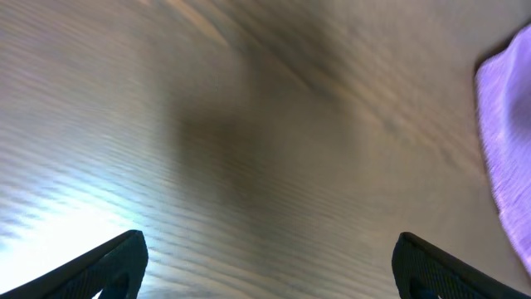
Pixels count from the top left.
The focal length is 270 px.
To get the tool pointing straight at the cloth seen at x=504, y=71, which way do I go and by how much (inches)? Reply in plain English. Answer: Relative to where the gripper currently aims, the cloth seen at x=504, y=71 lies 11.1 in right and 0.6 in up.
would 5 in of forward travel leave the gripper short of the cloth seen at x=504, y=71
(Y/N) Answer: Y
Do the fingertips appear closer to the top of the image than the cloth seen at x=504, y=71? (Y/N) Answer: N.
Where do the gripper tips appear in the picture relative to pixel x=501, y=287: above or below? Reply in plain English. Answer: In the picture, the gripper tips are above pixel x=501, y=287.
